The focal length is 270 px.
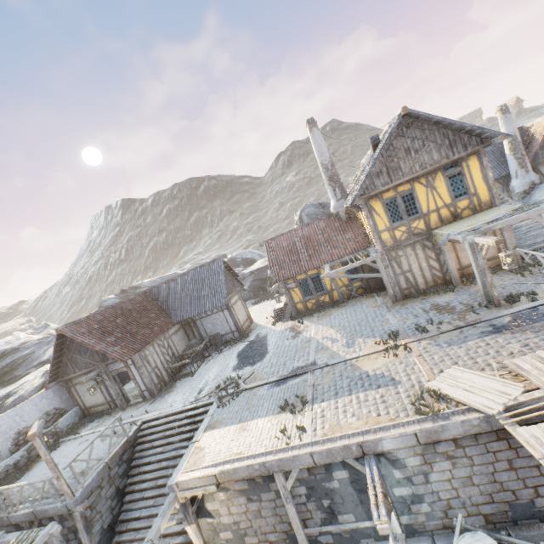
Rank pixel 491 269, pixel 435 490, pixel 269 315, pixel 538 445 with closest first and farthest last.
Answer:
pixel 538 445
pixel 435 490
pixel 491 269
pixel 269 315

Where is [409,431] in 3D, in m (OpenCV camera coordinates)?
(3.54, 4.11, 7.02)

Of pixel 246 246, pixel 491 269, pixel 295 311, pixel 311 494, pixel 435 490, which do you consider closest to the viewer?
pixel 435 490

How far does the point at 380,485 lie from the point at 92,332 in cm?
1618

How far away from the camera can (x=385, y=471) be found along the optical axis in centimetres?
748

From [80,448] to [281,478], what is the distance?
1197 centimetres

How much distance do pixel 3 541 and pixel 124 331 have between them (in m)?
9.28

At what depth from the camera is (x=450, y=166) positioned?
13.1m

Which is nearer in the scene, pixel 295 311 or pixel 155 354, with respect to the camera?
pixel 155 354

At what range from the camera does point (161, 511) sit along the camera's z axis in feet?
27.3

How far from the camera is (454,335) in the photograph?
10125mm

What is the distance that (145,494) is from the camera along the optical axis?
37.8 ft

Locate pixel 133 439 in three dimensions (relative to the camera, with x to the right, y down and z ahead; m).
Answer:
(-6.68, 8.07, 13.07)

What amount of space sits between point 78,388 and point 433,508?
19.1 meters

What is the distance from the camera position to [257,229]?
262 ft

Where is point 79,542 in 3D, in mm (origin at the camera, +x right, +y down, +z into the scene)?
(-7316, 10287, 10336)

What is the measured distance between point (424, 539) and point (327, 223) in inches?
632

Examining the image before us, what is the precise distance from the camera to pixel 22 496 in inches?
417

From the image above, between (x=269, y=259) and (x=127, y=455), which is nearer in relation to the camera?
(x=127, y=455)

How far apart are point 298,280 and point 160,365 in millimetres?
10491

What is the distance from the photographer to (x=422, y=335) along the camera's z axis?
10.9m

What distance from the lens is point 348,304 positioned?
17562 mm

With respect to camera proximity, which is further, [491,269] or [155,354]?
[155,354]
